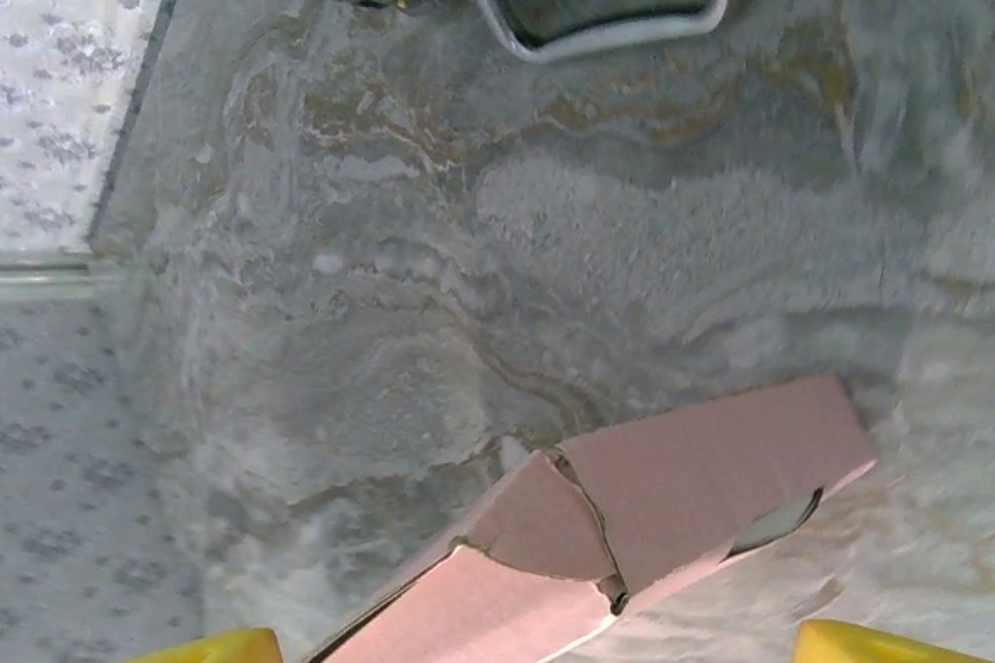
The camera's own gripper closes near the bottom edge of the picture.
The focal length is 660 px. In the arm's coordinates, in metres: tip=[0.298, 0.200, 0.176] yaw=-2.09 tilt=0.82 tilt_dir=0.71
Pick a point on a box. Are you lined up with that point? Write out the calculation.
Box: pixel (614, 518)
Spot straight below the gripper: (719, 552)
Offset right in the image ≈ -0.012 m
Offset up in the image ≈ 0.009 m
Image right, in the arm's axes = (cos(yaw), sin(yaw)) = (cos(-2.09), sin(-2.09)) = (-0.496, -0.868)
Image up, in the arm's axes = (-sin(yaw), cos(yaw)) = (0.868, -0.496)
Move = offset right · image right + offset up · image up = -0.012 · (-0.496, -0.868) + 0.009 · (0.868, -0.496) = (0.014, 0.006) m
New position = tip + move = (0.298, 0.200) + (0.014, 0.006) = (0.312, 0.206) m
Distance to move = √(0.014² + 0.006²) = 0.015 m
Lined up (within 0.02 m)? 0.015 < 0.02, so yes
